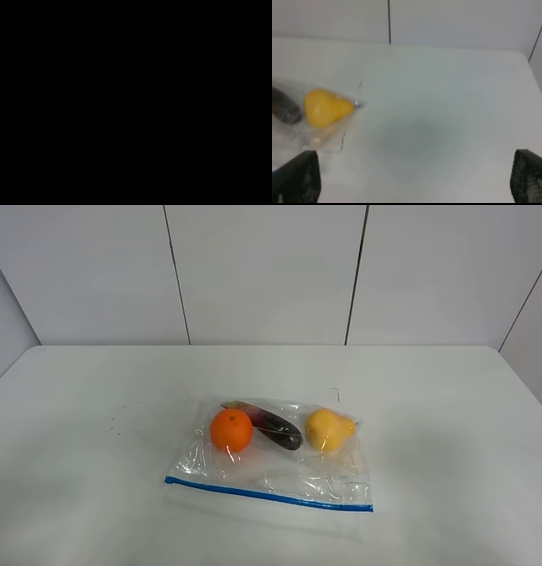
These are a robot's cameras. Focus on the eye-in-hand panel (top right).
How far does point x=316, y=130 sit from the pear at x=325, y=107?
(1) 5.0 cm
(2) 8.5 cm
(1)
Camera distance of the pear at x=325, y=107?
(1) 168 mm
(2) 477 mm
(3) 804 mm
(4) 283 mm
(2)
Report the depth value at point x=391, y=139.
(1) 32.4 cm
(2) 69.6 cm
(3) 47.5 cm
(3)
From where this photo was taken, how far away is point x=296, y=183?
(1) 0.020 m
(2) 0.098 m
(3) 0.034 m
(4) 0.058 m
(2)
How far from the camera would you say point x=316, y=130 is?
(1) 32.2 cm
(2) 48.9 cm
(2)
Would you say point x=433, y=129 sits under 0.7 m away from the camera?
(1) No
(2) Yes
(2)
